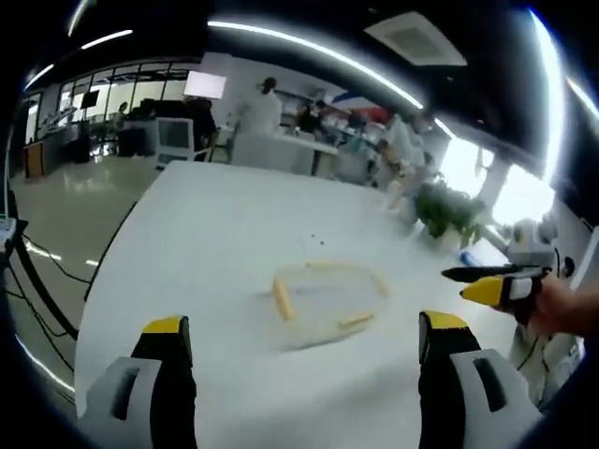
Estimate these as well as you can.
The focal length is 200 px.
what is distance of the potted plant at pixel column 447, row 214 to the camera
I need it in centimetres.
~62.9 cm.
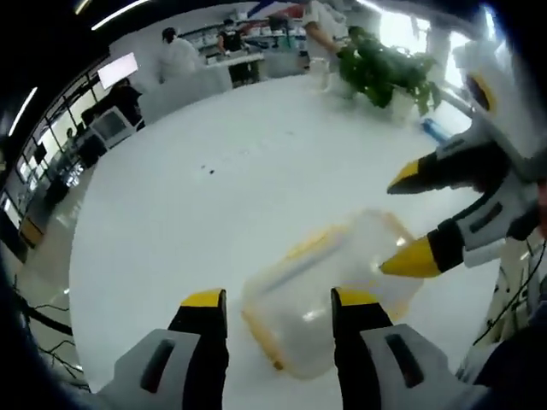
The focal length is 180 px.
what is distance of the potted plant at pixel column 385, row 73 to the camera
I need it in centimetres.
~33.9 cm.
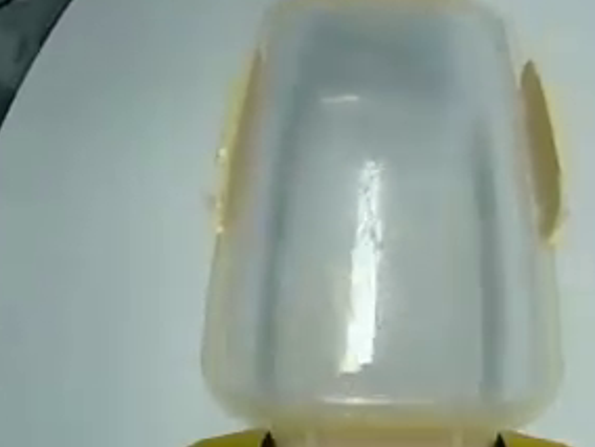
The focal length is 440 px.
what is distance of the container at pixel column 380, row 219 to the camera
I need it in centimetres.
~18.3 cm.
